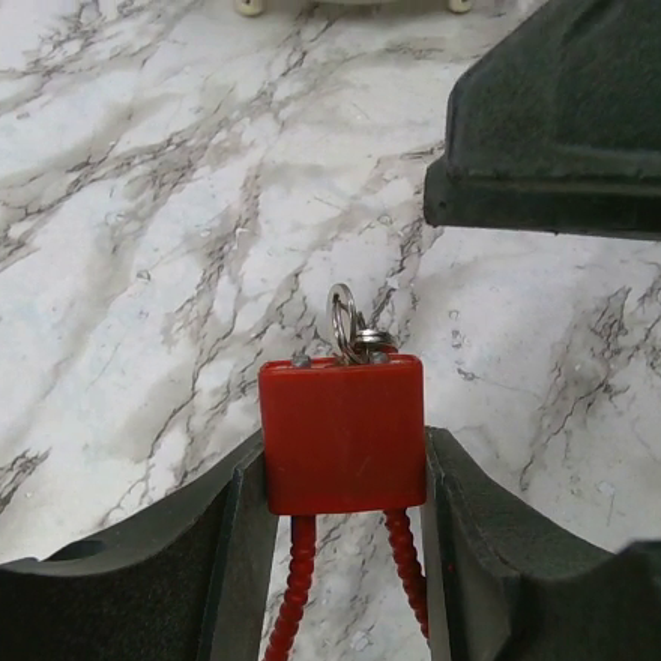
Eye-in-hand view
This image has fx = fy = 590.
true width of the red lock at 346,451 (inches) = 1.3
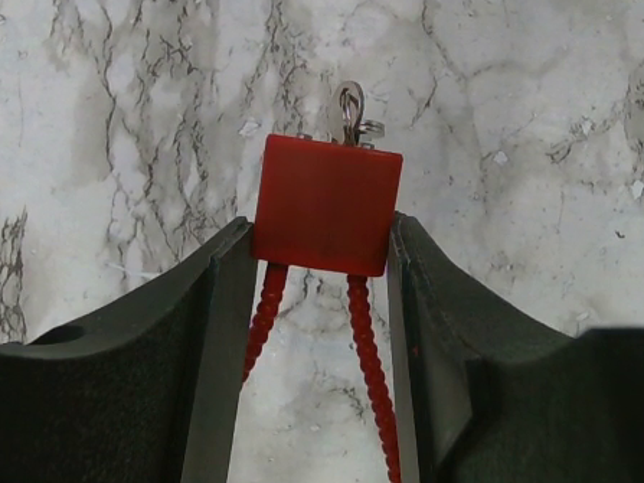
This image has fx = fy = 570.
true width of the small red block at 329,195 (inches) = 1.3
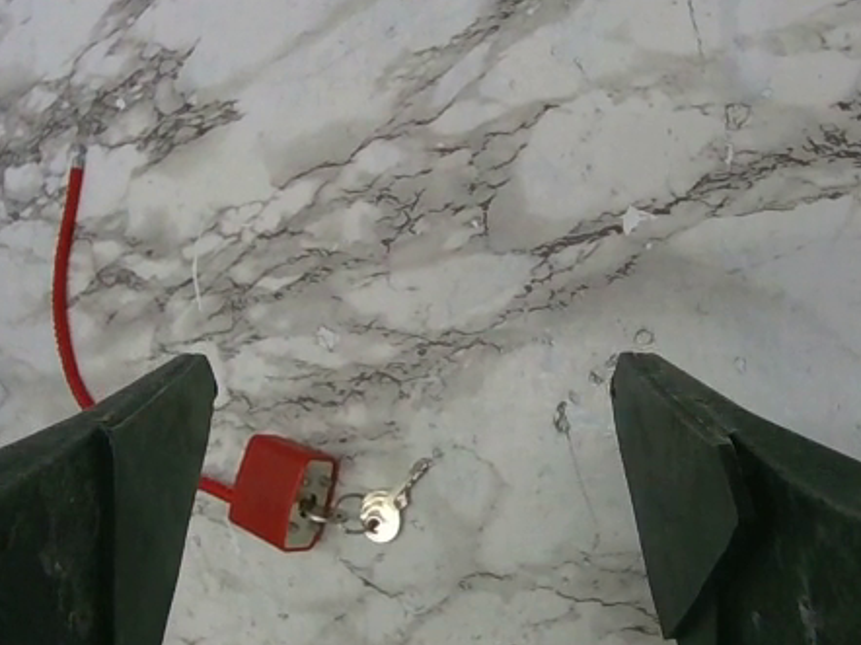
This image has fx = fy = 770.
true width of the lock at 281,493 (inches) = 1.4
